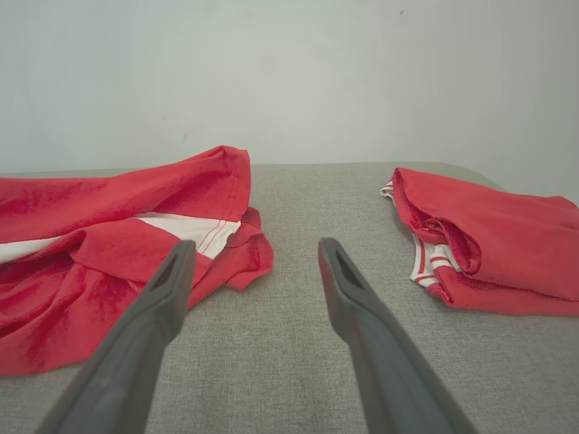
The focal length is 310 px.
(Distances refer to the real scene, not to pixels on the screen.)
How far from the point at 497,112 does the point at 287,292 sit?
0.65 m

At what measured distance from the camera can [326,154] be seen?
66.1 centimetres

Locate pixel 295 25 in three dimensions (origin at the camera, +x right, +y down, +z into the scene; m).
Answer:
(0.009, -0.328, 0.548)

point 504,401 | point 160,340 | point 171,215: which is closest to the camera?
point 160,340

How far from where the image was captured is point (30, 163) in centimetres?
59.8

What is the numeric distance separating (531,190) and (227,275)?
0.82m

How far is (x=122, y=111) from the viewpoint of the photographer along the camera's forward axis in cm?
57.7

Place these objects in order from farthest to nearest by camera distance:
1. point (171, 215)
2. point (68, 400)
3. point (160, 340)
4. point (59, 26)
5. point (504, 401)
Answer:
point (59, 26)
point (171, 215)
point (504, 401)
point (160, 340)
point (68, 400)

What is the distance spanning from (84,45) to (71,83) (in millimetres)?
72

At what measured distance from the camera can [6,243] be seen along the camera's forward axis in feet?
0.66

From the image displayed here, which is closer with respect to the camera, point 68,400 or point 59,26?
point 68,400

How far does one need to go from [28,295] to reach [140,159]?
1.572ft

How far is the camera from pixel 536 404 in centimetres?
17.4

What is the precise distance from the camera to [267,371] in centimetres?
18.0

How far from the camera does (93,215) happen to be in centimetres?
22.6

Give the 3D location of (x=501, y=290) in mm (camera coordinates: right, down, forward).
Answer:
(154, 54, 228)

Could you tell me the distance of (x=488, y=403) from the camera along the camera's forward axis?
17.3 cm

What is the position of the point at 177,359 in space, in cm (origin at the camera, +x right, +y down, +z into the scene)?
(-7.0, 8.9, 18.1)

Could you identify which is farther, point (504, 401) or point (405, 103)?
point (405, 103)

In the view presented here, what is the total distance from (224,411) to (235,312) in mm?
66

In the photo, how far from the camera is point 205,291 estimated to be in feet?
0.70

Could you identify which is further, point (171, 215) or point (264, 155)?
point (264, 155)

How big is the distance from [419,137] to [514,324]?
51.6cm
